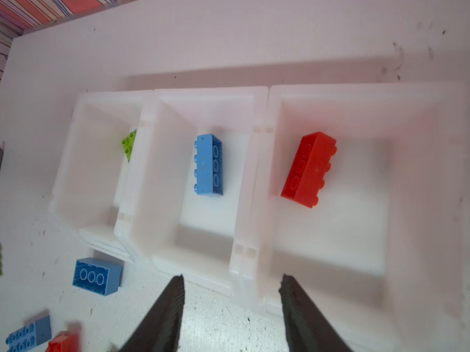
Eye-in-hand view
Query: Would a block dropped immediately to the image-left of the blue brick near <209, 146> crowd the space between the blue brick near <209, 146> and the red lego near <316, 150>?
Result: no
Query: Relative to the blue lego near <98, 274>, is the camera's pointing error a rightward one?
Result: yes
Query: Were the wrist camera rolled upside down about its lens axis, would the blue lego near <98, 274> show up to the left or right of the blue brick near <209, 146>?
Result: right
